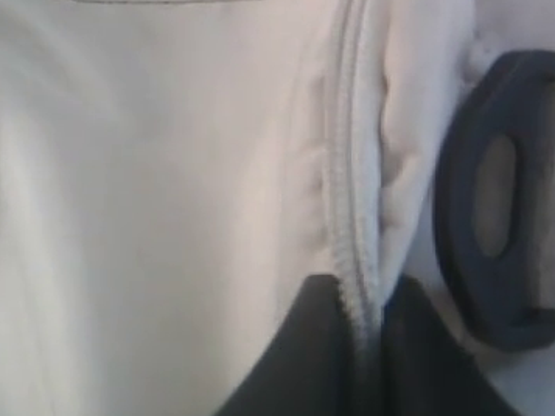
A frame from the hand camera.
**Question:** I'm checking: the spot at <381, 272> further than 3 inches from the camera?
**Answer:** Yes.

**Question:** How far away does the spot at <406, 300> sit from the point where this was shot? Answer in a sentence.
**Answer:** The scene depth at the spot at <406, 300> is 4.2 inches.

**Question:** How far back from the lens is the spot at <378, 325>? Answer in a sentence.
**Answer:** From the lens, the spot at <378, 325> is about 4.2 inches away.

**Question:** The spot at <327, 331> is how far from the camera? Answer in a sentence.
**Answer:** The image puts the spot at <327, 331> at a depth of 3.9 inches.

**Question:** I want to know how far the spot at <303, 362> is from the camera. Answer in a sentence.
**Answer:** In camera coordinates, the spot at <303, 362> has a depth of 3.6 inches.

**Question:** Along the viewing direction, how far away is the spot at <260, 407>? Answer in a sentence.
**Answer:** The image puts the spot at <260, 407> at a depth of 3.3 inches.

